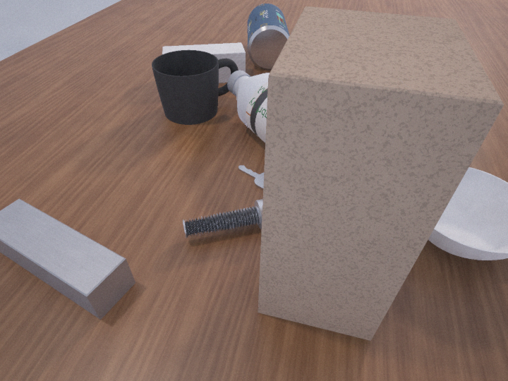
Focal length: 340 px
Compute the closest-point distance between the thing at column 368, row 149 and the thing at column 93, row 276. 9.3 centimeters.
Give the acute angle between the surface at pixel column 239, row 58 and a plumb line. 0 degrees.
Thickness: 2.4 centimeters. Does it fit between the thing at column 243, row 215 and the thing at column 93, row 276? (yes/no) Yes.
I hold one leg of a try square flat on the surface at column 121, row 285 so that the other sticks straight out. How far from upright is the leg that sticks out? 90 degrees.
